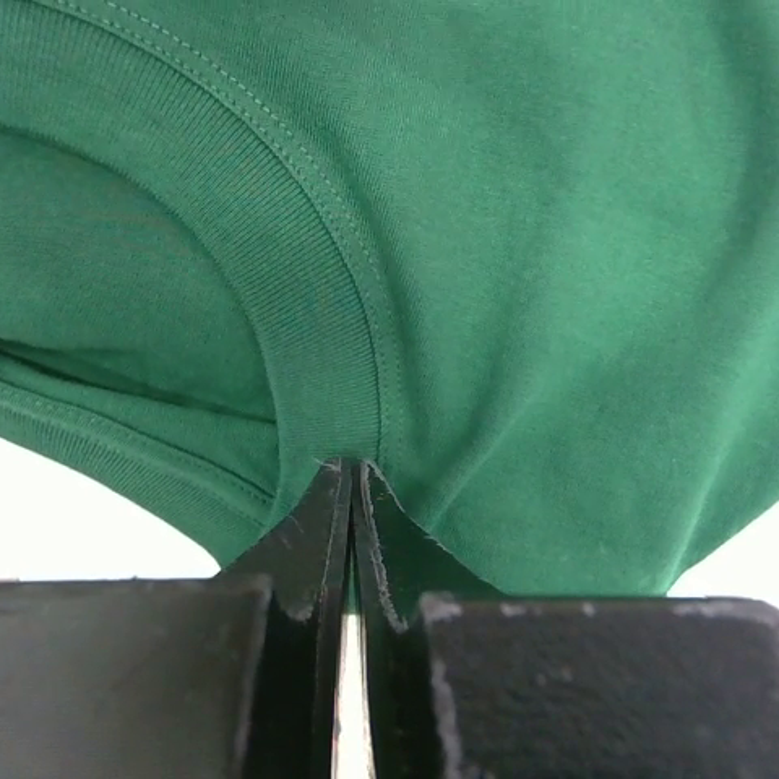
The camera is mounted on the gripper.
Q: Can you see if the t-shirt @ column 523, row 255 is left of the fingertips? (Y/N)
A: N
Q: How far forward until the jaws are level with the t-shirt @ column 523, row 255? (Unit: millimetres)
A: 29 millimetres
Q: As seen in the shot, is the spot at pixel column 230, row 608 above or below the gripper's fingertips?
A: below
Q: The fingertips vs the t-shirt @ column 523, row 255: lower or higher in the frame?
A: lower
